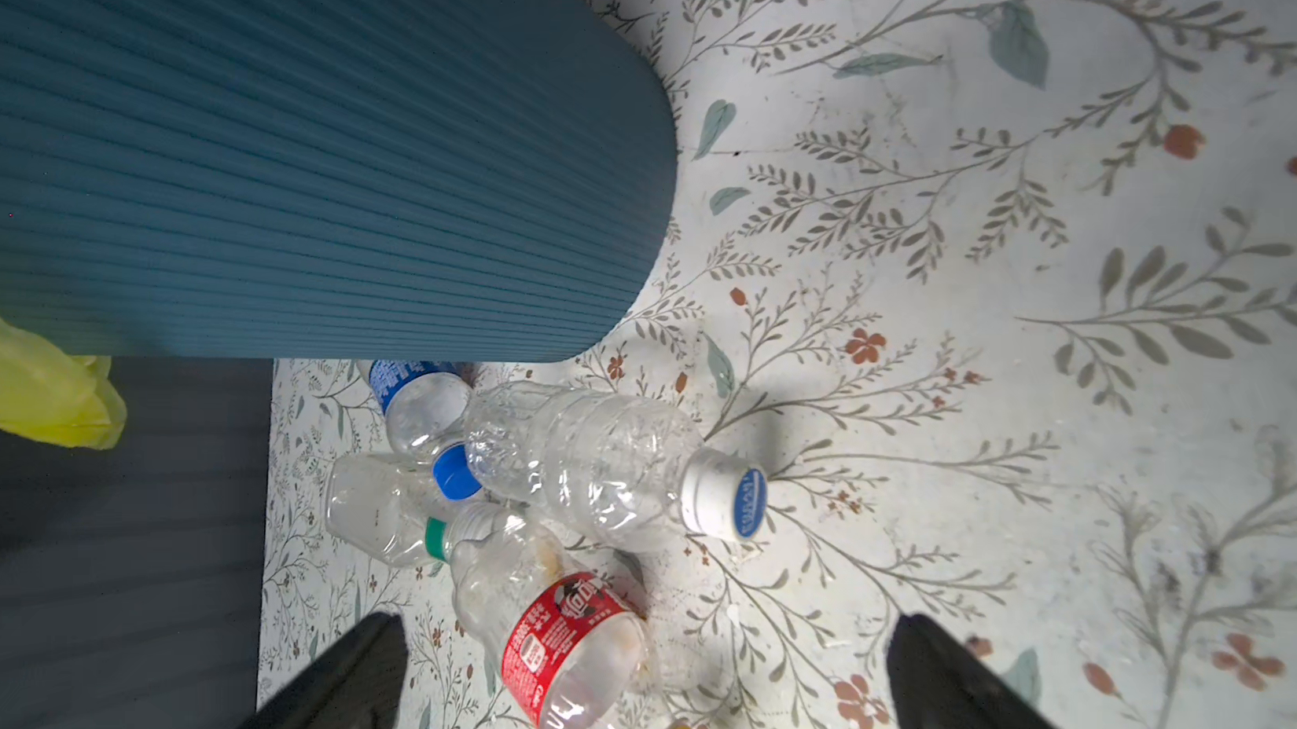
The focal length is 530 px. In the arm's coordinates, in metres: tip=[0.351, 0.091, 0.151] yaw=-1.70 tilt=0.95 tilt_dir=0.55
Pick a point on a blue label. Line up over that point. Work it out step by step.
Blue label: pixel (751, 488)
Going straight down, the gripper lands at: (886, 549)
Offset right in the picture ≈ -0.038 m
Offset up in the picture ≈ 0.020 m
Picture right, in the arm's axes = (cos(yaw), sin(yaw)) = (cos(-1.70), sin(-1.70)) = (-0.129, -0.992)
Picture up, in the arm's axes = (-sin(yaw), cos(yaw)) = (0.992, -0.129)
Move = offset right · picture right + offset up · picture up = -0.038 · (-0.129, -0.992) + 0.020 · (0.992, -0.129) = (0.025, 0.035) m
New position = tip + move = (0.351, 0.091) + (0.025, 0.035) = (0.376, 0.126) m
Length of the move = √(0.025² + 0.035²) = 0.043 m
Already lined up (within 0.02 m)? 0.043 ≥ 0.02, so no
